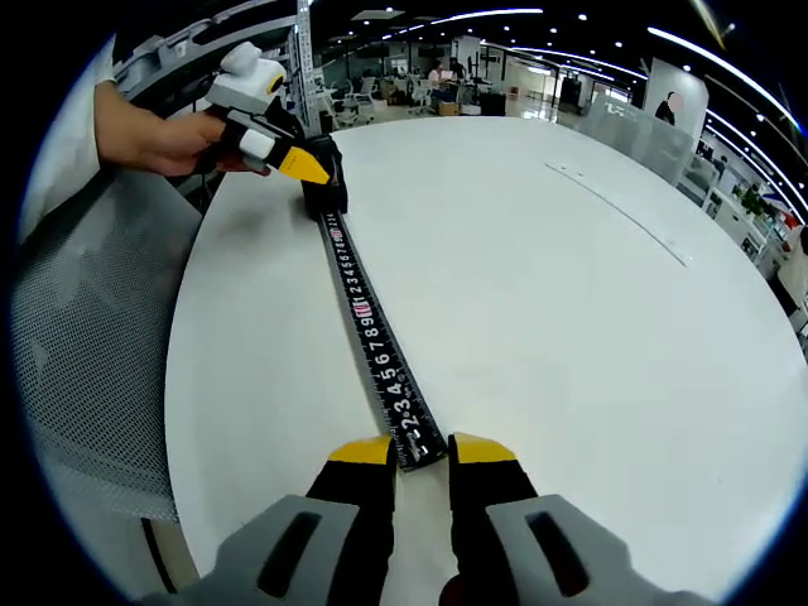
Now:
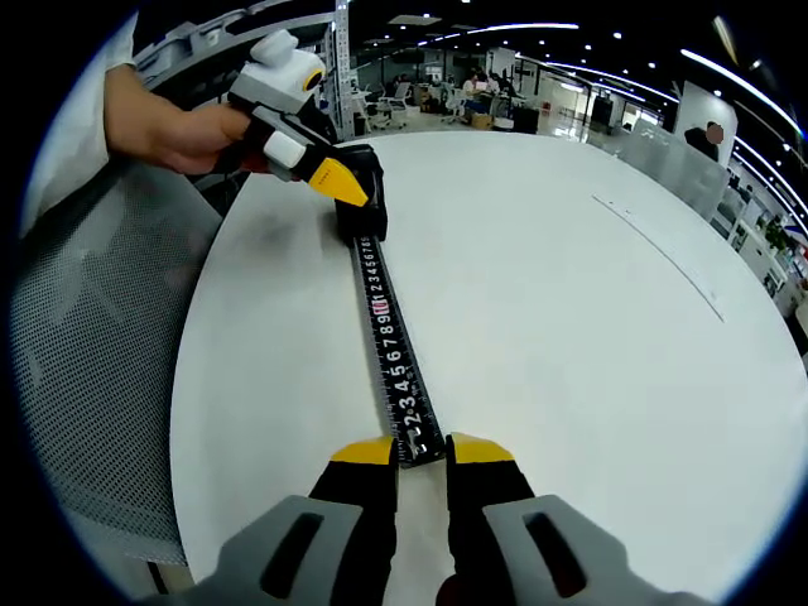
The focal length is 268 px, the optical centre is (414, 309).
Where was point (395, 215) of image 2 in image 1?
[358, 195]
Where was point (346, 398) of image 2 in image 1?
[318, 339]
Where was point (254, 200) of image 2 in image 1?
[232, 193]
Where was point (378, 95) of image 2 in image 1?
[344, 91]
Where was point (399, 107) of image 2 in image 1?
[366, 102]
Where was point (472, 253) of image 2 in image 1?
[426, 218]
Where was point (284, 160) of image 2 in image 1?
[257, 153]
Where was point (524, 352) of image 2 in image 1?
[473, 291]
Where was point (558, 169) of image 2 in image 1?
[515, 145]
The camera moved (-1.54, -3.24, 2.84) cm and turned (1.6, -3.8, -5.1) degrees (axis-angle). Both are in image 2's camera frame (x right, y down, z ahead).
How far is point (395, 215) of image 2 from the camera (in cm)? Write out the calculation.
In image 1: (358, 195)
Lens distortion: too large to triangulate
Depth ~ 28.3 cm
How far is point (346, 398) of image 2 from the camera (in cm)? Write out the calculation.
In image 1: (318, 339)
Lens distortion: small
Without the rotation = (318, 339) rotated by (-1.6, 3.8, 5.1) degrees = (335, 338)
Disparity in y = 338 - 398 = -60 px
Pixels from centre = 338 - 309 = 29 px
Depth = (focal length * move down - pixels from centre * move ahead) / disparity = (268 * (-3.24) - 29 * 2.84) / (-60) = (-868.32 - 82.36) / (-60) = -950.68 / (-60) = 15.8 cm
